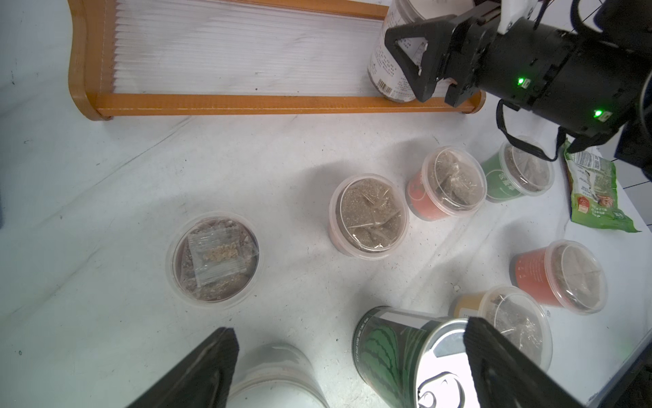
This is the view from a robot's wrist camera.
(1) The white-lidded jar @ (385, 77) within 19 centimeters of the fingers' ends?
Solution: no
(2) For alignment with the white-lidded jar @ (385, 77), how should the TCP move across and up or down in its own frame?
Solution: right: 6.6 centimeters; up: 9.1 centimeters
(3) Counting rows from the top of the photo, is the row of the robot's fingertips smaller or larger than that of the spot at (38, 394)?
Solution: smaller
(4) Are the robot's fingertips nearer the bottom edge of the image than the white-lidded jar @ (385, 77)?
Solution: yes
